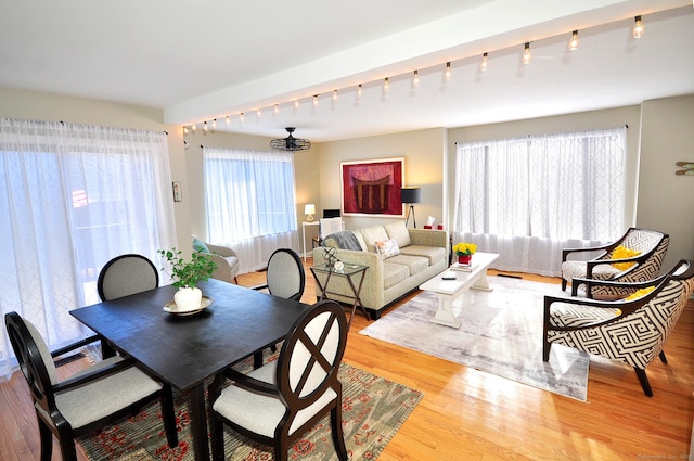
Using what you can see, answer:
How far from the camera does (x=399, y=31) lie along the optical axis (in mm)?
2141

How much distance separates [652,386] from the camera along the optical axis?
2520mm

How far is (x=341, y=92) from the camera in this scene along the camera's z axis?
342 cm

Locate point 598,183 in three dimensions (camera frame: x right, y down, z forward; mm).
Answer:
(3656, -679, 4891)

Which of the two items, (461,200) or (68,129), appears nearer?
(68,129)

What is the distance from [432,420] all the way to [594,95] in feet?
13.2

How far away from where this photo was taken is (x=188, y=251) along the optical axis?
4.22m

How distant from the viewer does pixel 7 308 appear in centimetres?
294

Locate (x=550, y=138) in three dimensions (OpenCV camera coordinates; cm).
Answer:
(311, -141, 513)

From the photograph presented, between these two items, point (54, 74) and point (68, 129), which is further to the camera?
point (68, 129)

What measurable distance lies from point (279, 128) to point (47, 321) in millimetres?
3798

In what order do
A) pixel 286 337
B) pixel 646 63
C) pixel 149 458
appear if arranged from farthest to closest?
pixel 646 63 → pixel 149 458 → pixel 286 337

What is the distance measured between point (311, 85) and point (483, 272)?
3368 mm

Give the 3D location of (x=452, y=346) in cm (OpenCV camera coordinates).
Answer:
(100, 110, 319)

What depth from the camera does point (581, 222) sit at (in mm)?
5062

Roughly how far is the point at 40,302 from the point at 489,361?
4.09 m

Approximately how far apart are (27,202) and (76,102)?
1.07m

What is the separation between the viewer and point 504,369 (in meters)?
2.78

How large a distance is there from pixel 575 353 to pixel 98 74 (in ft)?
15.3

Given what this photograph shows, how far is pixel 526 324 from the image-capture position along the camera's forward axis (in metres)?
3.60

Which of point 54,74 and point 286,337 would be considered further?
point 54,74

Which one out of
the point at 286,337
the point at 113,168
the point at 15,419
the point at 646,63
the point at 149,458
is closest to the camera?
the point at 286,337

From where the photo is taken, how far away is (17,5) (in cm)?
167
